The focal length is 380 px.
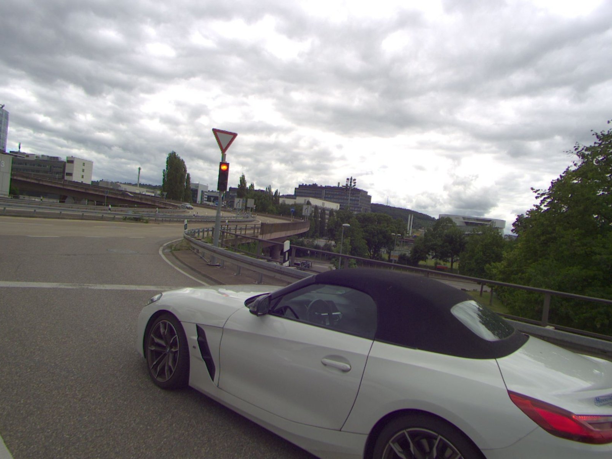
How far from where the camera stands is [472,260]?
57.1 m

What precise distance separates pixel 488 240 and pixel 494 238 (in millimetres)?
1067

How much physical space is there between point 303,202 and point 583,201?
47.6 metres

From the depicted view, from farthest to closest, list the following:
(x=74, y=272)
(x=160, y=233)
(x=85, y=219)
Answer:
(x=85, y=219) > (x=160, y=233) > (x=74, y=272)

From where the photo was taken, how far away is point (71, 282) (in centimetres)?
760

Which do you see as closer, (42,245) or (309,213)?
(42,245)

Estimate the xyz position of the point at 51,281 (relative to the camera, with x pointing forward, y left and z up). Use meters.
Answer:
(7.45, 4.84, -0.97)

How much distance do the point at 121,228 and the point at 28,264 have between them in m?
19.4

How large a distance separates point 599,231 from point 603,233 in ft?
2.66

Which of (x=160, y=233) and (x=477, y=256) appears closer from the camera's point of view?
(x=160, y=233)

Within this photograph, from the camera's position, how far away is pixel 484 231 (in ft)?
192

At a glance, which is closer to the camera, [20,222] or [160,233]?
[20,222]

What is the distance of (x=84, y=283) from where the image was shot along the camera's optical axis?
7.72 metres

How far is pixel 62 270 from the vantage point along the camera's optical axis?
8.82 m

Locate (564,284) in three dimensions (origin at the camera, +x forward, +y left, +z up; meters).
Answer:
(13.84, -9.86, -2.00)

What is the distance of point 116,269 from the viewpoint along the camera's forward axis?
1000 centimetres

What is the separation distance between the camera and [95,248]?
46.3 feet

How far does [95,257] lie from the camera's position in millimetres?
11769

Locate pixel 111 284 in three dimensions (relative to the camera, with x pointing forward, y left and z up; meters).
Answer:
(7.94, 3.97, -1.09)

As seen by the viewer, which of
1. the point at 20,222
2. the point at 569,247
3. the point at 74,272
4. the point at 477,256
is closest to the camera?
the point at 74,272

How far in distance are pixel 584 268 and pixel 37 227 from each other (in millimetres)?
25485

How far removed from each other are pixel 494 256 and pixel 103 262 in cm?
4914

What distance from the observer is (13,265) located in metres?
8.63
